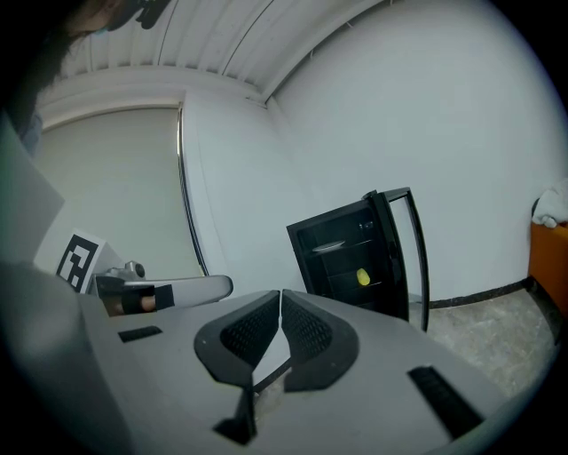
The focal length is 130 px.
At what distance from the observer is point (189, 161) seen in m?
0.73

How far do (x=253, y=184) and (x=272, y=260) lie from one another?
603 mm

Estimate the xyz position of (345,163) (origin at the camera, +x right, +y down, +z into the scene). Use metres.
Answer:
(0.507, -0.517, 0.998)

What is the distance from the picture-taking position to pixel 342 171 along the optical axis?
40.67 inches

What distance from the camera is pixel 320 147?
1.12m

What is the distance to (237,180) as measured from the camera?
93.2 centimetres

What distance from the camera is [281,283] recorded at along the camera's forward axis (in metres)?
0.93

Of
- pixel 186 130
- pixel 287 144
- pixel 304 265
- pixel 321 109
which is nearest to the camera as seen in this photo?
pixel 304 265

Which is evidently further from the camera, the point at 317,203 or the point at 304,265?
the point at 317,203

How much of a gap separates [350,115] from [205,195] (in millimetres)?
1280

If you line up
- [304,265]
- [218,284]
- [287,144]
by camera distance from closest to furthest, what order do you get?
1. [218,284]
2. [304,265]
3. [287,144]

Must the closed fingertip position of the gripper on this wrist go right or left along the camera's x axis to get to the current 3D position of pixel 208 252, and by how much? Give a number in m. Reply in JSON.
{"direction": "left", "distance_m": 0.425}

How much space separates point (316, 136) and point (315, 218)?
1.02 metres

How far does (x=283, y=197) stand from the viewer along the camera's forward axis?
1.17 meters

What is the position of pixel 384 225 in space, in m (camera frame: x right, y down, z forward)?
(0.351, 0.000, 0.406)

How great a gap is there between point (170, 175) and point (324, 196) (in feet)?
4.30

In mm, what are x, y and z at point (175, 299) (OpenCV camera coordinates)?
(-106, 71, 99)

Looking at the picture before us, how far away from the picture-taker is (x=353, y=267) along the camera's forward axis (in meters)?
0.76

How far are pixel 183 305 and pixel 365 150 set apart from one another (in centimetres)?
124.6

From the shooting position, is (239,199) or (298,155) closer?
(239,199)

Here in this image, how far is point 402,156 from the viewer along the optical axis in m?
0.69

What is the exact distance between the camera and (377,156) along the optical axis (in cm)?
81.8

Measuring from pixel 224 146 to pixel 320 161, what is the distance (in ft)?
2.76

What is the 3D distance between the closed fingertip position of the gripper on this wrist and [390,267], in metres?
0.52

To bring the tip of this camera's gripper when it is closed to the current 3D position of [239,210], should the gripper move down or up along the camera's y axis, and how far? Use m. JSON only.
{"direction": "up", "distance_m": 0.157}

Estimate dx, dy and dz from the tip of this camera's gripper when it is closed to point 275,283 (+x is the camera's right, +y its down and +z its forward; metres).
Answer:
(-0.056, 0.355, 0.797)

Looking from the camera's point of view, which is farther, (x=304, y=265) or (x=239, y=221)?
(x=239, y=221)
